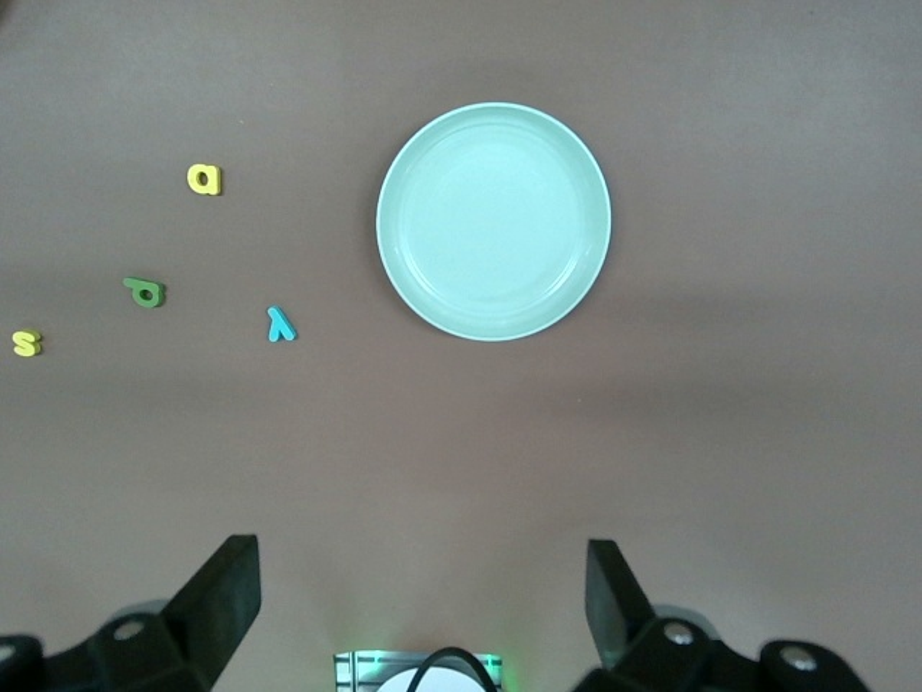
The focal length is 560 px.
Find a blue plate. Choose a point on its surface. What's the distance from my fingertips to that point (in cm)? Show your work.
Where the fingertips would meet: pixel (427, 551), depth ≈ 16.4 cm
Blue plate: pixel (494, 208), depth ≈ 48.7 cm
Ahead = object depth − fingertip depth = 48.7 − 16.4 = 32.3 cm
Right of the fingertips ≈ 3.7 cm
Down from the fingertips ≈ -18.2 cm
Total distance = √(ahead² + right² + down²) = √(32.3² + 3.7² + (-18.2)²) = 37.3 cm
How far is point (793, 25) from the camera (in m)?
0.450
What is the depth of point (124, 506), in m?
0.584
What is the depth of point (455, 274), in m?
0.503
